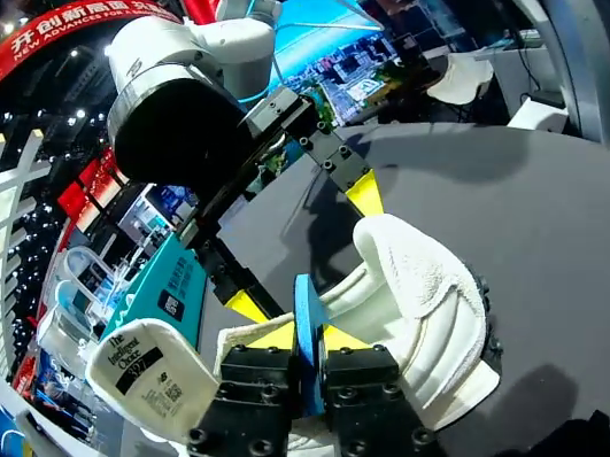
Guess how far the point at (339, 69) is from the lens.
1883 millimeters
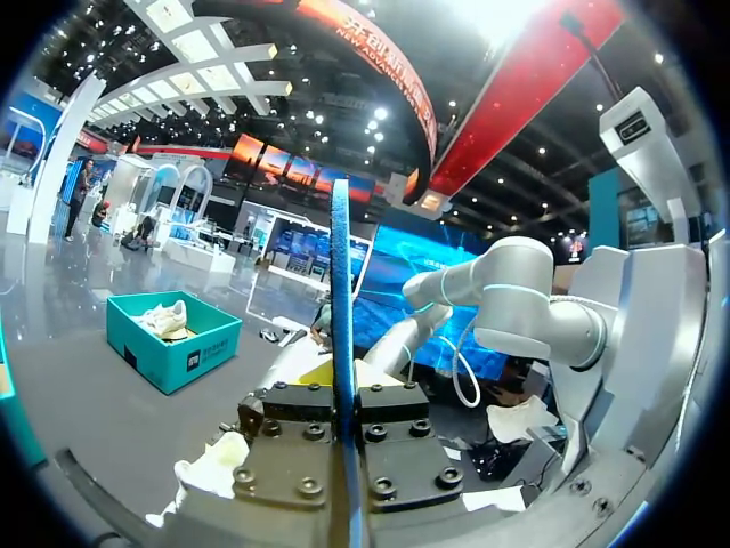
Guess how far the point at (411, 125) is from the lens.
4138 millimeters
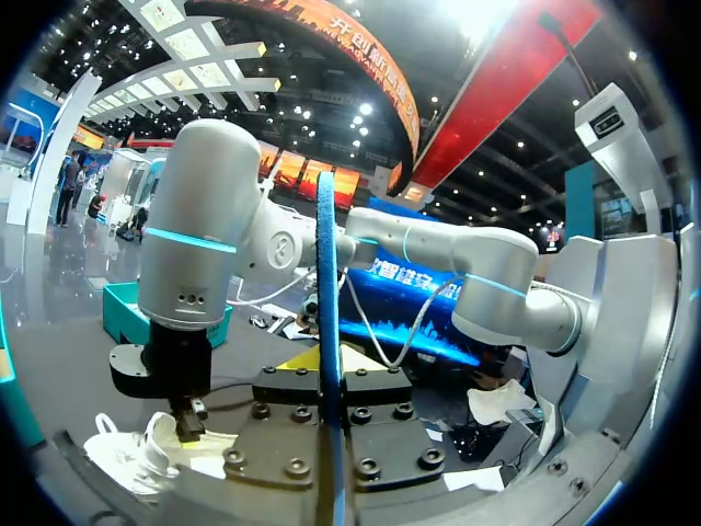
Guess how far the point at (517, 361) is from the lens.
3648 millimeters
